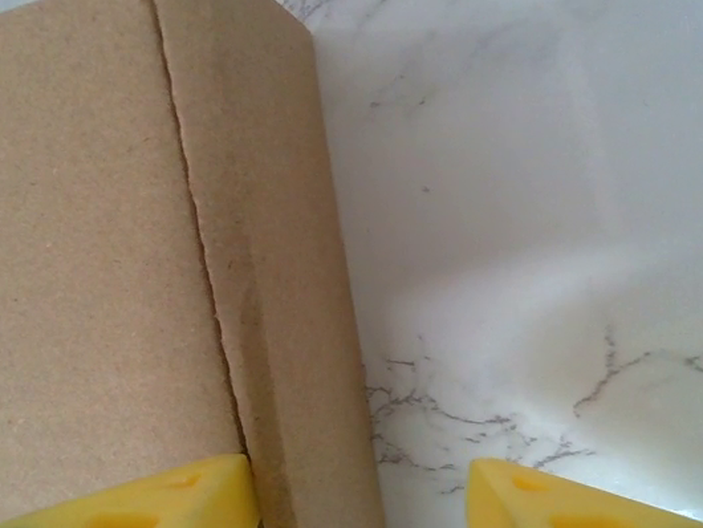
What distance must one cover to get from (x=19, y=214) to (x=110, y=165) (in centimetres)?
3.0

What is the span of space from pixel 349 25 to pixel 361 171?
3.2cm

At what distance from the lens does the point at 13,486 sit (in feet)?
0.409

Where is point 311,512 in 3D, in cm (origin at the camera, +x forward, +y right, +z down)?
(9.9, -0.8, 4.8)

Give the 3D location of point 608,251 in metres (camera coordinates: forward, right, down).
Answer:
(0.092, 0.045, -0.002)

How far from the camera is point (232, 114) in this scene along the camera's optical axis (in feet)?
0.280

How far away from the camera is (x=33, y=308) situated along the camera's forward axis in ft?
0.365

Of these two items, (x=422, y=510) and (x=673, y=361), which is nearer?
(x=673, y=361)

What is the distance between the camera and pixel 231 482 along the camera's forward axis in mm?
82

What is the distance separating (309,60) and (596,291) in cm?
7.9

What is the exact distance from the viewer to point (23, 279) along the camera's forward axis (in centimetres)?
11.1

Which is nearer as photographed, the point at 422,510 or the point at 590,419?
the point at 590,419

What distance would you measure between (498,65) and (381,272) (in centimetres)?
5.1

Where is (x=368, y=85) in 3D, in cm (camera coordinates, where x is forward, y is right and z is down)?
(11.6, 0.4, -3.9)

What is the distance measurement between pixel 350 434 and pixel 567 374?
0.050 meters

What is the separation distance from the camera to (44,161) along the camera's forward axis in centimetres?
9.8

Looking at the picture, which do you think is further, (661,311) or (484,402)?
(484,402)

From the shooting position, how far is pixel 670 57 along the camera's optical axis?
3.19 inches

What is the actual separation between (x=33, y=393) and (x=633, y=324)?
125mm

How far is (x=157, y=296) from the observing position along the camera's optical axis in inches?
3.78

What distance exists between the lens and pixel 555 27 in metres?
0.091
